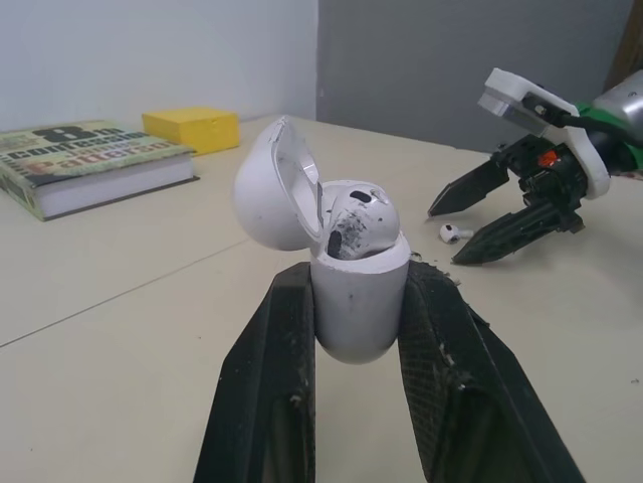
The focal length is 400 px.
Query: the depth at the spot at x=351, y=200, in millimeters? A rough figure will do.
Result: 78mm
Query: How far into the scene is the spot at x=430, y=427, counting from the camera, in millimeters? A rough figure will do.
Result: 67mm
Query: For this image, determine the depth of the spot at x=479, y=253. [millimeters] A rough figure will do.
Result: 287mm
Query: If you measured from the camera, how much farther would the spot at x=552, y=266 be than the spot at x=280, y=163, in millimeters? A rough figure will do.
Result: 215mm
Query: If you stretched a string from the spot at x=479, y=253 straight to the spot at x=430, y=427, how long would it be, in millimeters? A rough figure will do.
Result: 242mm
